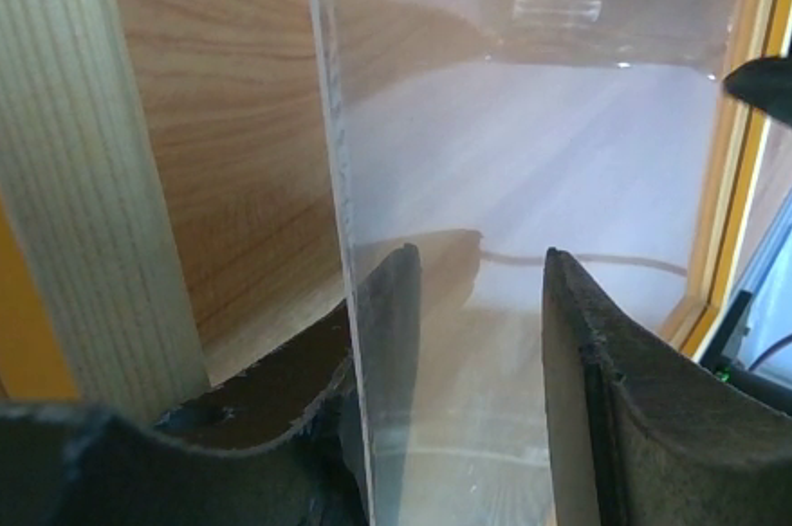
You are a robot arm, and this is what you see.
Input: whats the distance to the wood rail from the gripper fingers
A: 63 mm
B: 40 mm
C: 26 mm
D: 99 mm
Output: D
